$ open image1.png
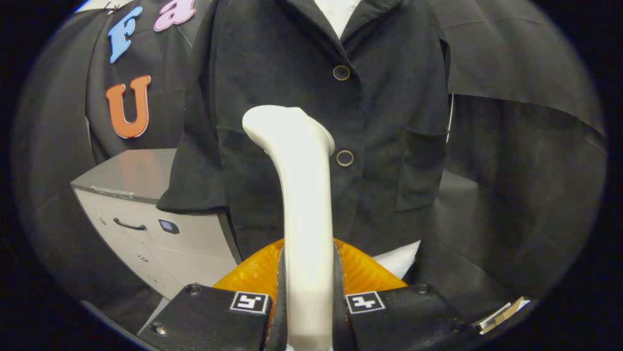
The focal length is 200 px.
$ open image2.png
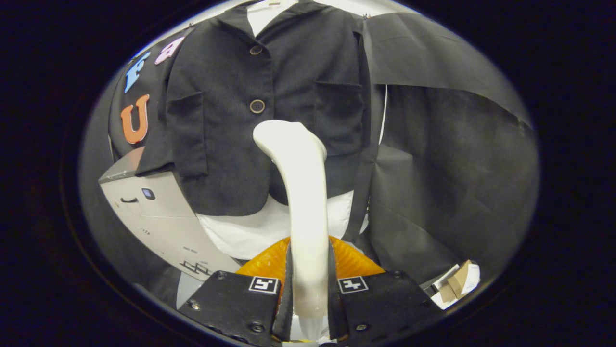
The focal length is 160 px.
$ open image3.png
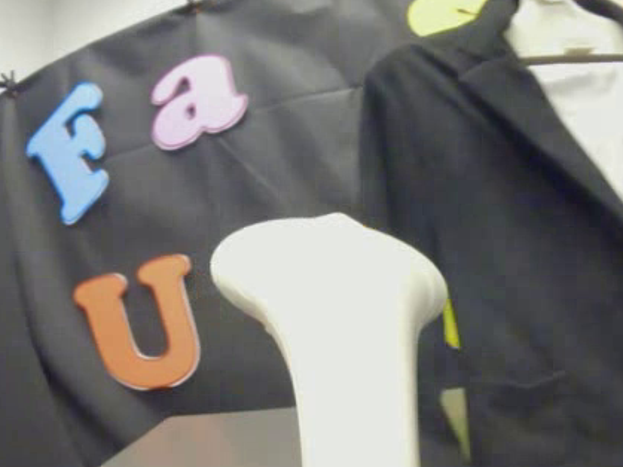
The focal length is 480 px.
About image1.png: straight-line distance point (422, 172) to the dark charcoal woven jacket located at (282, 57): 258 mm
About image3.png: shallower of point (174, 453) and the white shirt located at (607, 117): The white shirt located at (607, 117)
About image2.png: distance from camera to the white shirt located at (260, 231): 263 mm
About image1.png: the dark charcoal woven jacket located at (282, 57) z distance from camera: 201 mm
